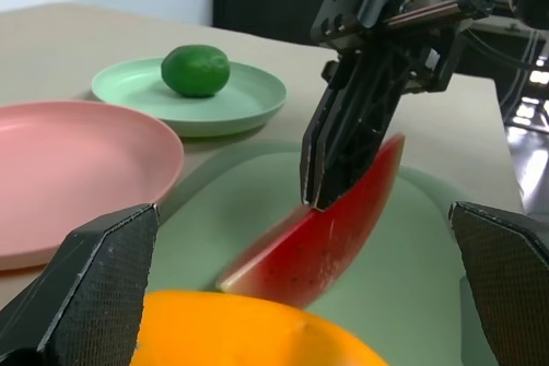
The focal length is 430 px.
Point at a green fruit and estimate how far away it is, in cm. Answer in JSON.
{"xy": [195, 69], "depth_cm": 43.5}
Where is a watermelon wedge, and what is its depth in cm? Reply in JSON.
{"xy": [290, 266], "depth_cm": 19.7}
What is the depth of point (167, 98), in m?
0.447
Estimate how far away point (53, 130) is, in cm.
34.9
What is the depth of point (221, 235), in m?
0.259
